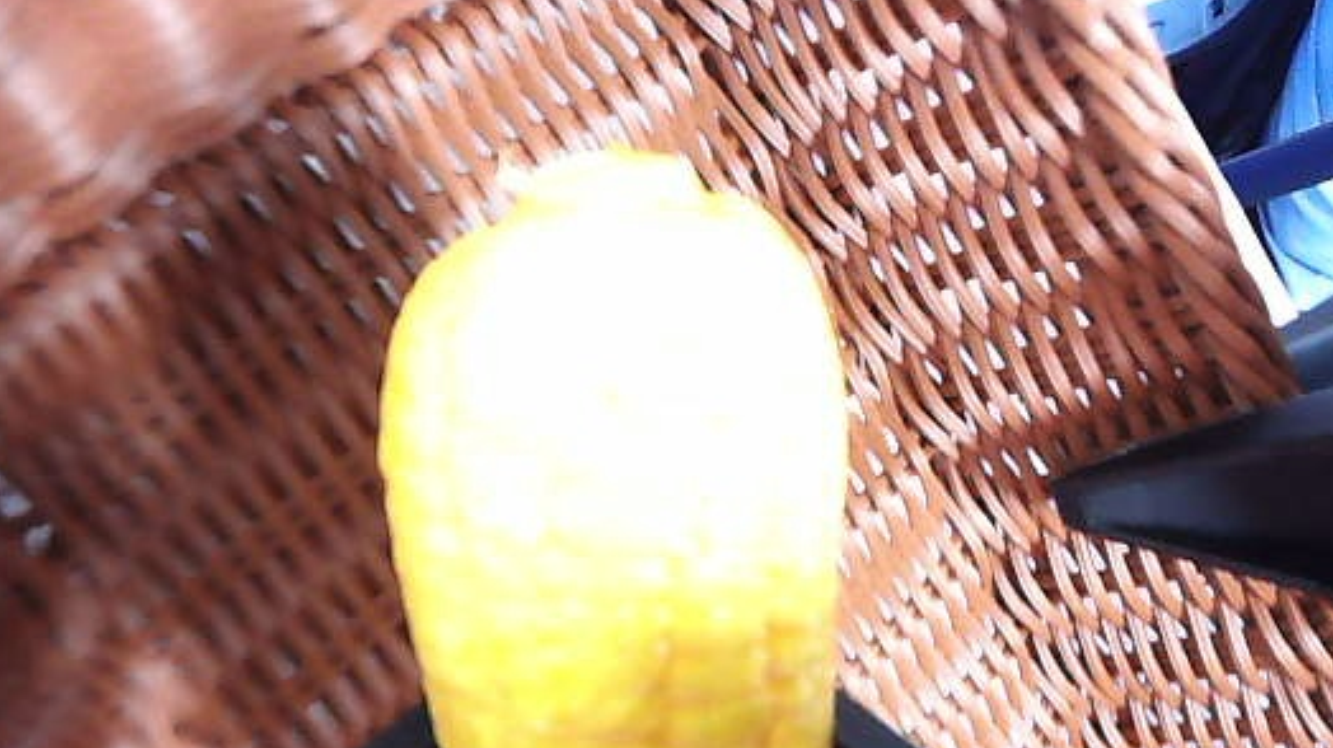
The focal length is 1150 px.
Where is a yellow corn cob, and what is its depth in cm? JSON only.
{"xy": [614, 387], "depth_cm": 10.1}
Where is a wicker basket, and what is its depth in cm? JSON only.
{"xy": [156, 120], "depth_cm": 18.2}
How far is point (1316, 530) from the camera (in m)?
0.176
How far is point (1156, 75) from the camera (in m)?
0.182
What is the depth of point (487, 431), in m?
0.103
